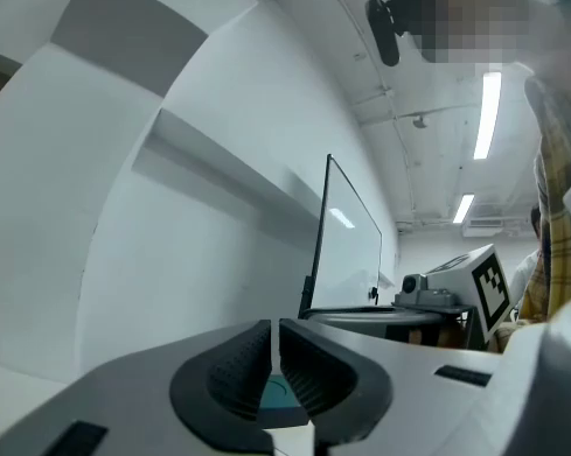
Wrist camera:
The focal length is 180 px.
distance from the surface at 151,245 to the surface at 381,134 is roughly 252 cm
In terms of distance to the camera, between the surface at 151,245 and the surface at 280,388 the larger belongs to the surface at 151,245.
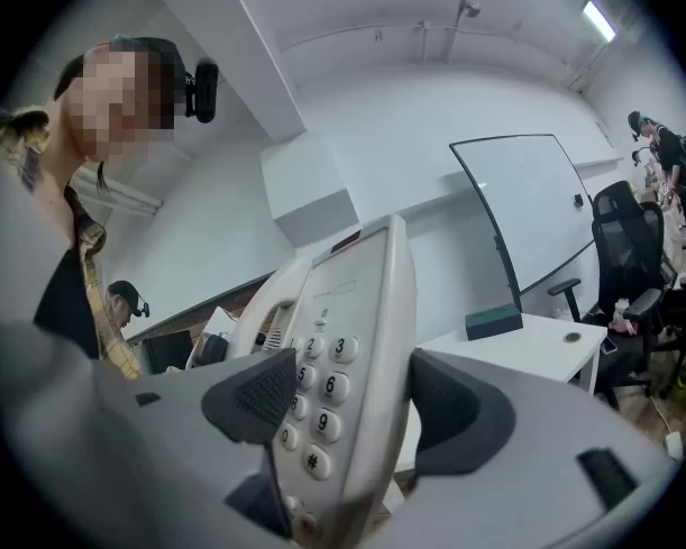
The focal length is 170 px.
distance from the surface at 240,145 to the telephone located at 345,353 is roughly 178 cm
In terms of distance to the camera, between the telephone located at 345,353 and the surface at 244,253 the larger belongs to the surface at 244,253.
